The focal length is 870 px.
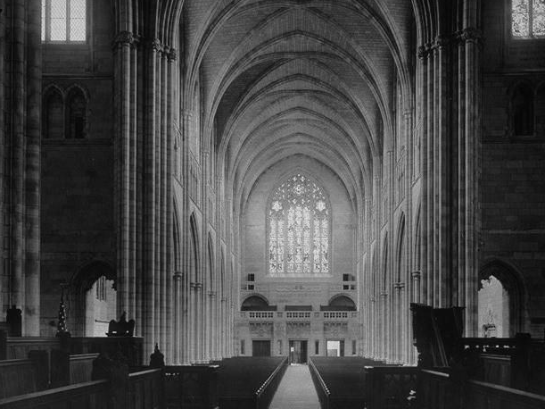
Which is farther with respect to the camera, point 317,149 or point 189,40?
point 317,149

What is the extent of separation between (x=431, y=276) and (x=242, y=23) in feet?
56.5

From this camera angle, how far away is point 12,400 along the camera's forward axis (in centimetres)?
767

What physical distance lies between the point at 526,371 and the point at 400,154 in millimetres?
27579

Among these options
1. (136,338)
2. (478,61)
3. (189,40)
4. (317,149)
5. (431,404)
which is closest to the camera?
(431,404)

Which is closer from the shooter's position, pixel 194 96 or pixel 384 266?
pixel 194 96

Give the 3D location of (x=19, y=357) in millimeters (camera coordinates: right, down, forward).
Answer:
(-4045, 2443, 13880)

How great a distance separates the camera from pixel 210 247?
46866mm

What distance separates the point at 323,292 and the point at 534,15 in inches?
1482

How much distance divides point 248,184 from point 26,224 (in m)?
47.8

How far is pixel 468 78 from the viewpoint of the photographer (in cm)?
2583

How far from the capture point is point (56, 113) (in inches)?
1101

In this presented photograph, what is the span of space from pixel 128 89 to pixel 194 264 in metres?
16.0

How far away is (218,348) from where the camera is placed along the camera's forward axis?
49663 mm

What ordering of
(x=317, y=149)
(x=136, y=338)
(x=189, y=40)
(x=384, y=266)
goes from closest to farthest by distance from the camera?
(x=136, y=338)
(x=189, y=40)
(x=384, y=266)
(x=317, y=149)

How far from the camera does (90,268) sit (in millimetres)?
27302

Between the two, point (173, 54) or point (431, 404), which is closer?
point (431, 404)

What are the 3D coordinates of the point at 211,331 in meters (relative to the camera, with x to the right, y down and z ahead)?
(-3.31, 6.94, 47.45)

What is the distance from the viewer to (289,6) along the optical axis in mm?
38273

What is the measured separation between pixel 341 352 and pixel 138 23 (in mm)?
39642

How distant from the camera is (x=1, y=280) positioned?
1452 centimetres

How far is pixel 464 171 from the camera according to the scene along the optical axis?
84.2ft

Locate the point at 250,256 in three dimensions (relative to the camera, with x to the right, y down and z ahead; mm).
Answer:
(-1649, 3858, 64301)
